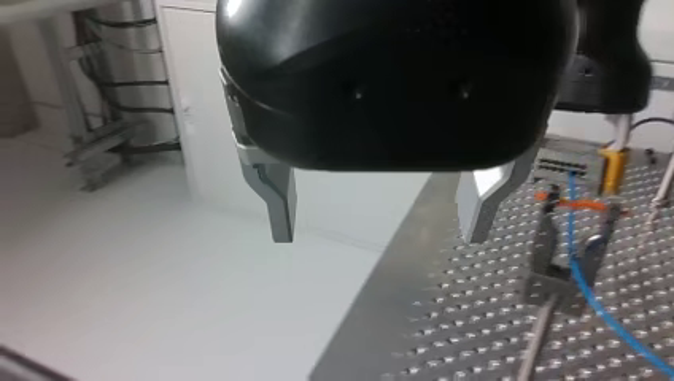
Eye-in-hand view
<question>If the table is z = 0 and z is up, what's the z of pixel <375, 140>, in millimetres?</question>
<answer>234</answer>
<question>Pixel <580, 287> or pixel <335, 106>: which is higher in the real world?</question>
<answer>pixel <335, 106></answer>
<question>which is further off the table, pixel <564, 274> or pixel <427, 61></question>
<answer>pixel <427, 61></answer>
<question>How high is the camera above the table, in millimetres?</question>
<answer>267</answer>
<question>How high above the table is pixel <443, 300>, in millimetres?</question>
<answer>0</answer>
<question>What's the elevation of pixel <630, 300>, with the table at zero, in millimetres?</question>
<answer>0</answer>
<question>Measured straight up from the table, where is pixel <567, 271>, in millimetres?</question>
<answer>122</answer>
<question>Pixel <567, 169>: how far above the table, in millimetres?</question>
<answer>131</answer>
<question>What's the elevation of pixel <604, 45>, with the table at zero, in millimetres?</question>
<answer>210</answer>
